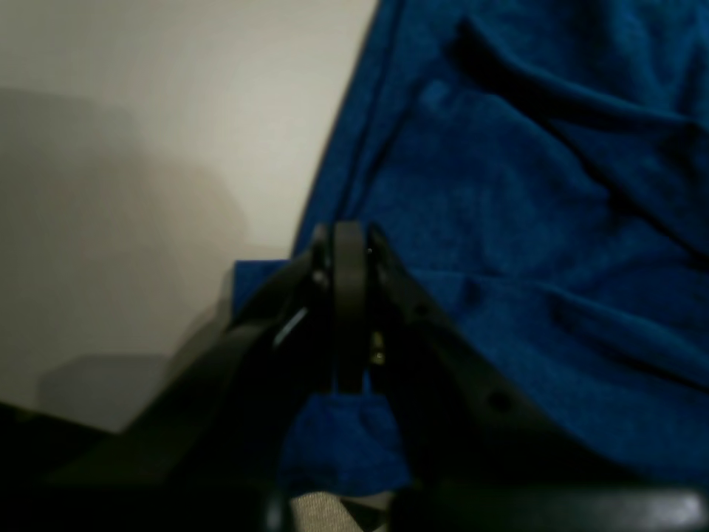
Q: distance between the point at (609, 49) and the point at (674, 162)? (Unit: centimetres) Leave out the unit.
5.4
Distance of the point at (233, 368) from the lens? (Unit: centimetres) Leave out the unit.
6.6
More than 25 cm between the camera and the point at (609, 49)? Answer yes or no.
No.
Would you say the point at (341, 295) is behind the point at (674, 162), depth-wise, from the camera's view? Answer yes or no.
No.
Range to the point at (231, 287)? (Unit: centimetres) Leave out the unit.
15.6
